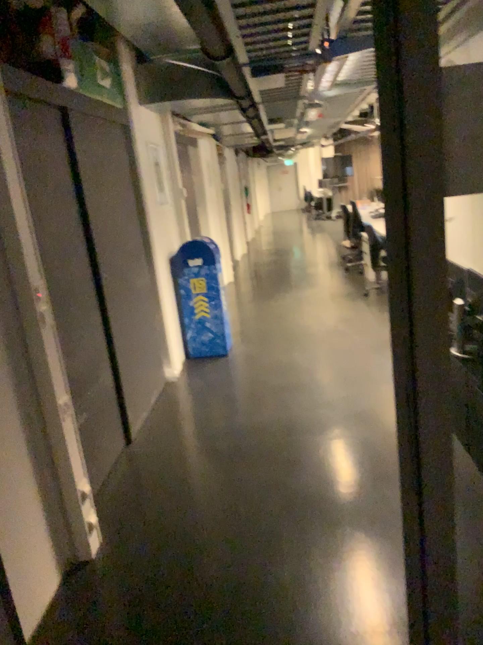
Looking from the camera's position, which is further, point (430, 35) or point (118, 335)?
point (118, 335)

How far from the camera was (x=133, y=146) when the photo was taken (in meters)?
4.03

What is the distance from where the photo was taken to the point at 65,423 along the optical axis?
2232 millimetres

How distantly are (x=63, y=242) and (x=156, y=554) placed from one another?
1.56 meters

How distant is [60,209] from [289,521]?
1882mm

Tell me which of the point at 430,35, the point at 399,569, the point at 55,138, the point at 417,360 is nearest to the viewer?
the point at 430,35

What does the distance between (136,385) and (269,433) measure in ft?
3.09

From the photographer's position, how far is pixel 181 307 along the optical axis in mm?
4871

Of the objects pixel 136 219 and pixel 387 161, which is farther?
pixel 136 219

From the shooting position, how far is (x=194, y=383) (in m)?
4.33

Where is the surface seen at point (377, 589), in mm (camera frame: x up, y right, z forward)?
(-1013, 507, 1992)

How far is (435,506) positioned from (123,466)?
7.67 feet

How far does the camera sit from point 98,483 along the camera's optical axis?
2.83 metres

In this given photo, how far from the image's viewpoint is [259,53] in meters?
2.44

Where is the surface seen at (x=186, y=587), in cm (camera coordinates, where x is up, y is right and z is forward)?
(-107, -21, 212)

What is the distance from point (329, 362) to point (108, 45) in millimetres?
2792

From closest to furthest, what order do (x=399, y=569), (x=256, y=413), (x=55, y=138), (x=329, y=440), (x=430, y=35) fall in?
1. (x=430, y=35)
2. (x=399, y=569)
3. (x=55, y=138)
4. (x=329, y=440)
5. (x=256, y=413)

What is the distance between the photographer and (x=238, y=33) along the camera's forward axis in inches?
94.9

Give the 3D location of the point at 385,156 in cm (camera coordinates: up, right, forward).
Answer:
(28, 25, 94)

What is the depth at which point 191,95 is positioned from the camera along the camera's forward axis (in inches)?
174

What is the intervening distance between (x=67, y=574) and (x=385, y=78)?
2.25 metres

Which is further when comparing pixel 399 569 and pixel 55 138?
pixel 55 138

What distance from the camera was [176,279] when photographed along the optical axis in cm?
486
